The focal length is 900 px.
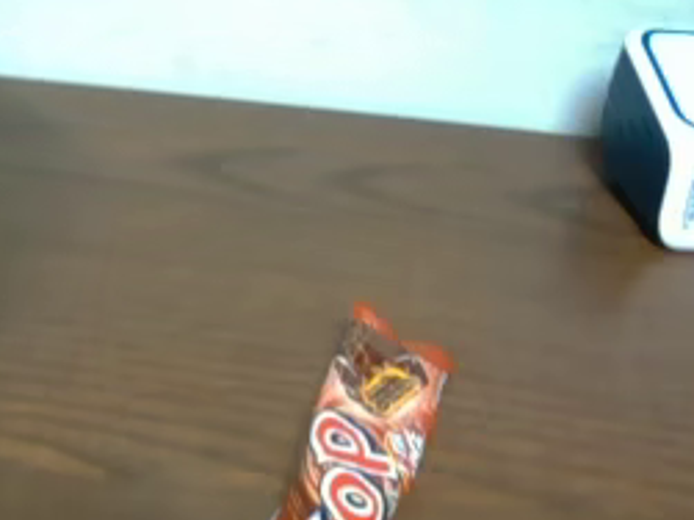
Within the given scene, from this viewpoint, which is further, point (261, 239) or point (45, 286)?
point (261, 239)

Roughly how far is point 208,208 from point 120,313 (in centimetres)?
10.5

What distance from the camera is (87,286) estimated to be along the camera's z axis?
1.345 ft

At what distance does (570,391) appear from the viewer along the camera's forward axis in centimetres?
39.2

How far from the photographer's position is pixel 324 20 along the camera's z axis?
23.26 inches

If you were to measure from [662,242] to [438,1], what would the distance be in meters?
0.208

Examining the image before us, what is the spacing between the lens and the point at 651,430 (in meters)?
0.375

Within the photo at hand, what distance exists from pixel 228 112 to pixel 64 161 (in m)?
0.126

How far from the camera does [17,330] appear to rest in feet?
1.234

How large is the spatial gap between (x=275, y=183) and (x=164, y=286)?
0.123 m

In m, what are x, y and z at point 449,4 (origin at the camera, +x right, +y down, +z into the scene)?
(0.063, -0.159, 0.586)

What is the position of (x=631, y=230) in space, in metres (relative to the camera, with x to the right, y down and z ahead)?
(0.163, -0.016, 0.527)

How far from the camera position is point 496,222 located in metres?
0.513

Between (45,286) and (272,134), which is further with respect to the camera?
(272,134)

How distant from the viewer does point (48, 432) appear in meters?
0.328

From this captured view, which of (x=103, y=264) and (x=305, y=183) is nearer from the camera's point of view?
(x=103, y=264)

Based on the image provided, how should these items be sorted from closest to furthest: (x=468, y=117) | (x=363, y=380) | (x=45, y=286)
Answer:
1. (x=363, y=380)
2. (x=45, y=286)
3. (x=468, y=117)

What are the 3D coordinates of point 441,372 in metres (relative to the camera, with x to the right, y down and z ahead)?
(0.040, 0.048, 0.385)

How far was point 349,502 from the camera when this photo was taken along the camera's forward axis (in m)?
0.288

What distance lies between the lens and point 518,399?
38.1 cm

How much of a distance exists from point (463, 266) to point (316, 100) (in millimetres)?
205

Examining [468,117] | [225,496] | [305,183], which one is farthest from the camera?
[468,117]

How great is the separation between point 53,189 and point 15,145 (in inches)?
2.19
